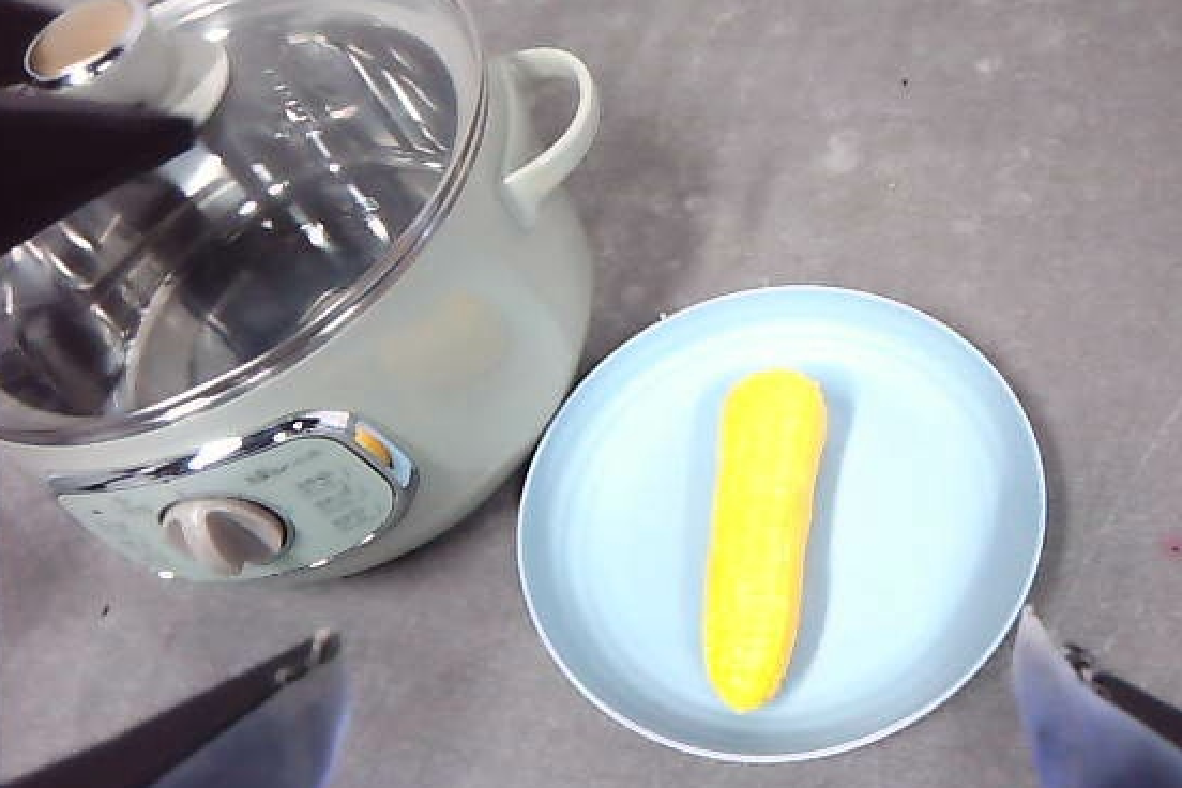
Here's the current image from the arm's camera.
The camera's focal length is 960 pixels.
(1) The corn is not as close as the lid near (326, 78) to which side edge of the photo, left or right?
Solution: Left.
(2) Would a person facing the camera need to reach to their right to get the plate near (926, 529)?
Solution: No.
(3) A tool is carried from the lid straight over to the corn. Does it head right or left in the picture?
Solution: Right.
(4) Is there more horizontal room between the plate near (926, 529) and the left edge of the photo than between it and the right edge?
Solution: Yes.
